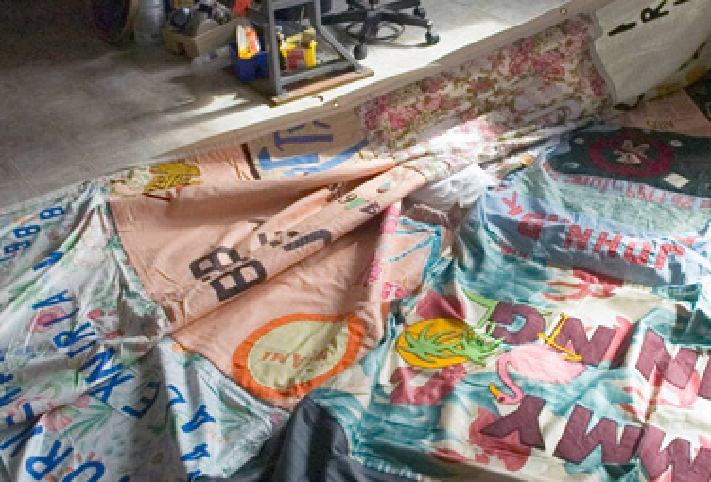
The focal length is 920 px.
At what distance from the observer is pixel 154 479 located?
2009 mm

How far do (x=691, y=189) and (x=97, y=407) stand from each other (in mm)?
1823

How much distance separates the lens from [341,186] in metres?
2.88

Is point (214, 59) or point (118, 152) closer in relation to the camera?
point (118, 152)

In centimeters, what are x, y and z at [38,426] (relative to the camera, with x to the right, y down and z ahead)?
(-71, 41, 215)

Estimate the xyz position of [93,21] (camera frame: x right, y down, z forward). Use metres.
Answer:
(-1.35, -1.14, 4.75)

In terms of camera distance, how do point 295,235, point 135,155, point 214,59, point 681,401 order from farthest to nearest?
point 214,59, point 135,155, point 295,235, point 681,401

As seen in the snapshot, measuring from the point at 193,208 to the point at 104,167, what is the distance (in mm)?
772

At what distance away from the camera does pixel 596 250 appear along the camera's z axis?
2.50 meters

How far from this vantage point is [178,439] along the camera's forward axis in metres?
2.03

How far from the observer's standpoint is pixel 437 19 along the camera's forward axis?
4.71 meters

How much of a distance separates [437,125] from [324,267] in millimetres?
796

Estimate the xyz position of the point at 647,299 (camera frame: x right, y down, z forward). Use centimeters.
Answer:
(75, 15, 234)

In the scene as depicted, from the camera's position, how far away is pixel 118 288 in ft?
8.50

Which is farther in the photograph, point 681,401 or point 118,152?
point 118,152

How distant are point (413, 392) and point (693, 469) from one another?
623 mm

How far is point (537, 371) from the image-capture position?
215 centimetres

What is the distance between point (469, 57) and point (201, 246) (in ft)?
3.74

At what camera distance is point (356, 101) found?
3083mm

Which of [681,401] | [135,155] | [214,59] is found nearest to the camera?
[681,401]

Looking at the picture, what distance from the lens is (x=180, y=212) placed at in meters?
2.86

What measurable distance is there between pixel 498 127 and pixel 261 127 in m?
0.81

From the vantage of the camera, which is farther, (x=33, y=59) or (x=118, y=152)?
(x=33, y=59)
